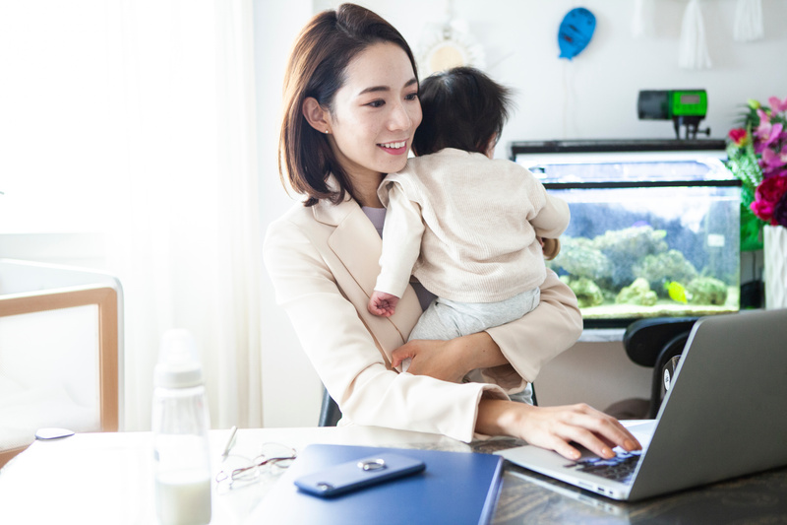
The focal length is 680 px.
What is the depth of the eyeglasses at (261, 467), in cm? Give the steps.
Endpoints: (215, 479), (296, 451)
Physical size: about 11.0 cm
Apparent size = sqrt((296 - 215)^2 + (479 - 451)^2) = 86 px
Distance from the camera = focal length * physical size / apparent size = 680 * 11.0 / 86 = 87.0 cm
